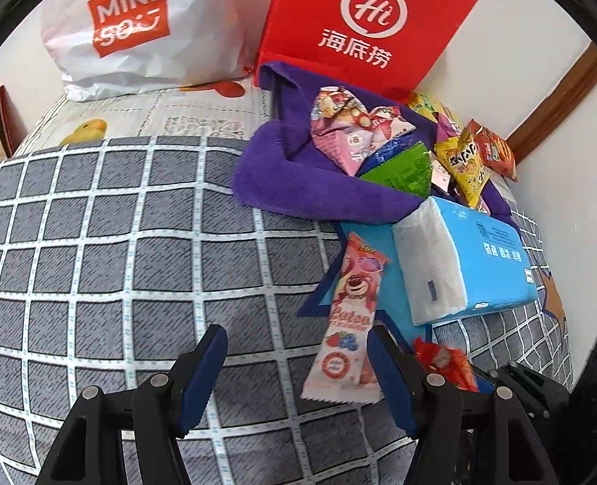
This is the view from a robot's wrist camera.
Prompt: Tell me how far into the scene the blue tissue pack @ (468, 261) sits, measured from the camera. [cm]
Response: That's 14.4 centimetres.

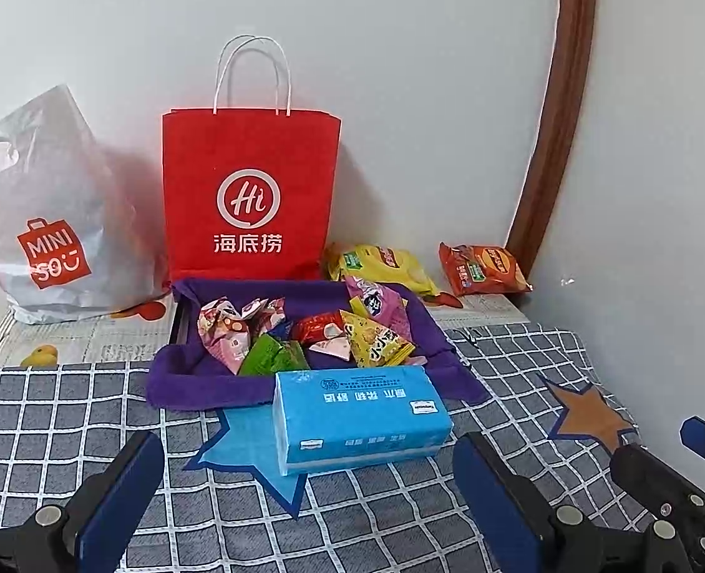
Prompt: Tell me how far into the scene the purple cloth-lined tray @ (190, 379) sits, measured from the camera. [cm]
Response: That's 34.5 centimetres.

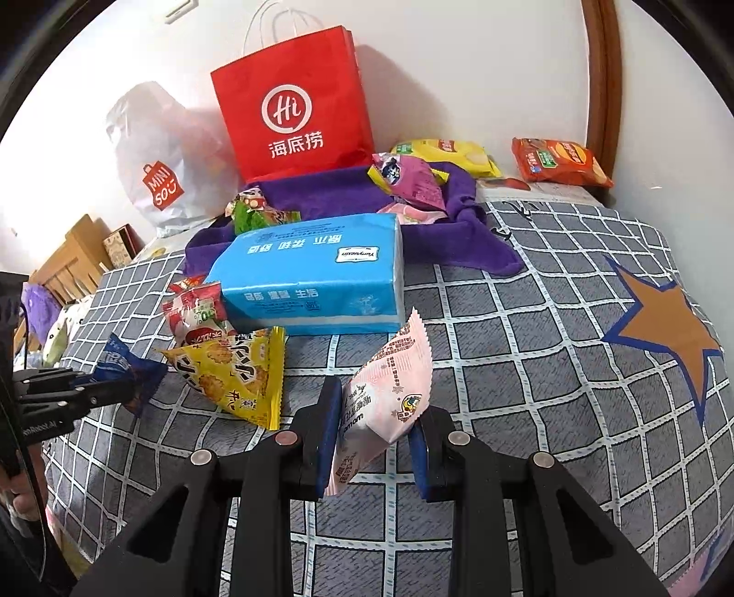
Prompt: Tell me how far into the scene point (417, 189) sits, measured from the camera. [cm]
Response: That's 30.4 centimetres.

